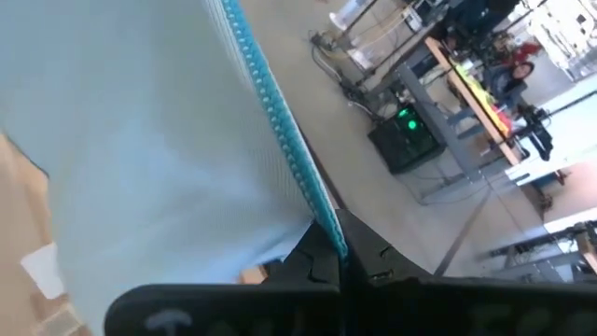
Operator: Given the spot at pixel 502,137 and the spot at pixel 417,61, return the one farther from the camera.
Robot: The spot at pixel 417,61 is further away.
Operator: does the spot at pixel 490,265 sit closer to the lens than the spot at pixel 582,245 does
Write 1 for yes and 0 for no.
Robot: 0
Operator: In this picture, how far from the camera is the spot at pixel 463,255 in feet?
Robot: That's 9.3 ft.
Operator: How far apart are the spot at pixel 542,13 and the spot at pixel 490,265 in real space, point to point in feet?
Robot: roughly 8.2 ft
